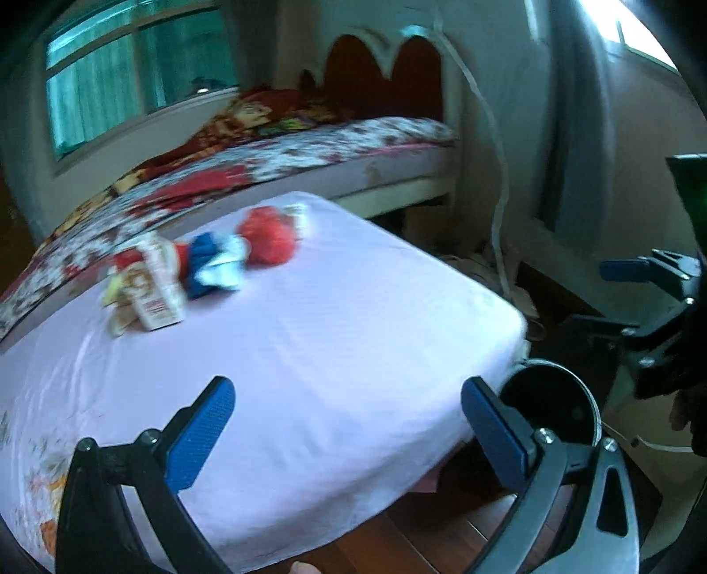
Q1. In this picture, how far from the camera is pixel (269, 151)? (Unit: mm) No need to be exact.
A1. approximately 628 millimetres

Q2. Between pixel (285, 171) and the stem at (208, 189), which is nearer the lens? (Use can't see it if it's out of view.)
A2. can't see it

